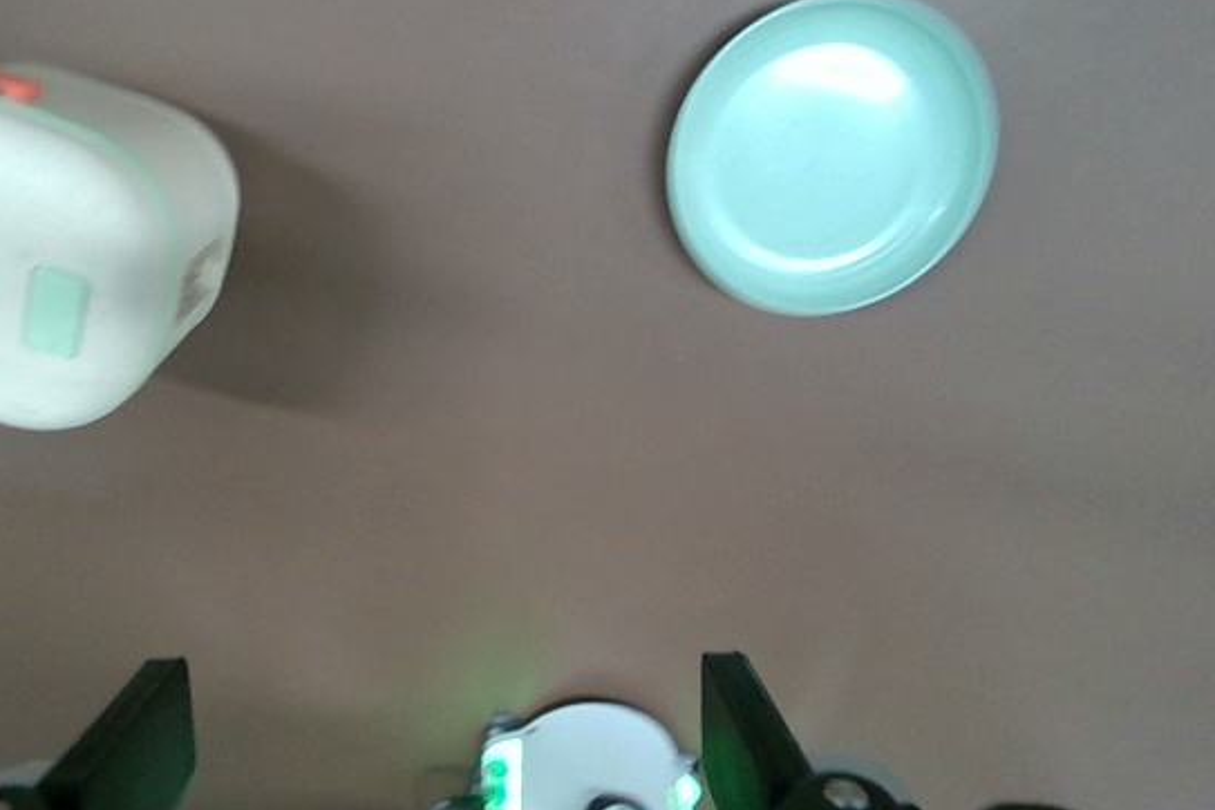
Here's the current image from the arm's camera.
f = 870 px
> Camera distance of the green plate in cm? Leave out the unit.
54.6
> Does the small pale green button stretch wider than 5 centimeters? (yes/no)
No
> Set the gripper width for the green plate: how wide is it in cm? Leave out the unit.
20.7
